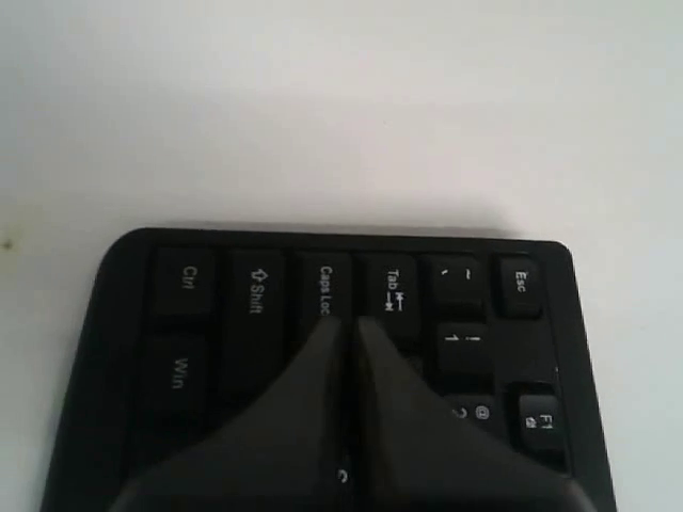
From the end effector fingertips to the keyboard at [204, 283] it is 51 mm.
